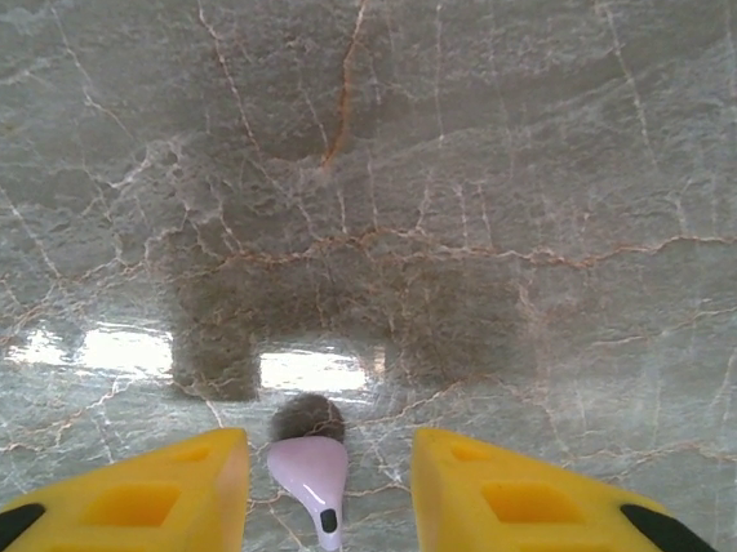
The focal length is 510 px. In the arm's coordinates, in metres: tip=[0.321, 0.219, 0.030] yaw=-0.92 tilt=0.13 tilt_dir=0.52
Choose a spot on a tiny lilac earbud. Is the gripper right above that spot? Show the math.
Tiny lilac earbud: pixel (307, 464)
Spot straight below the gripper: (329, 405)
Offset right in the picture ~ -0.005 m
Offset up in the picture ~ -0.008 m
Picture right, in the arm's axes = (cos(yaw), sin(yaw)) = (cos(-0.92), sin(-0.92)) = (0.606, -0.796)
Picture up, in the arm's axes = (-sin(yaw), cos(yaw)) = (0.796, 0.606)
Move = offset right * picture right + offset up * picture up = -0.005 * (0.606, -0.796) + (-0.008) * (0.796, 0.606) = (-0.009, -0.001) m
New position = tip + move = (0.321, 0.219) + (-0.009, -0.001) = (0.312, 0.218) m
Length of the move = sqrt((-0.009)**2 + (-0.001)**2) = 0.009 m
Lined up (within 0.02 m)? 0.009 < 0.02, so yes
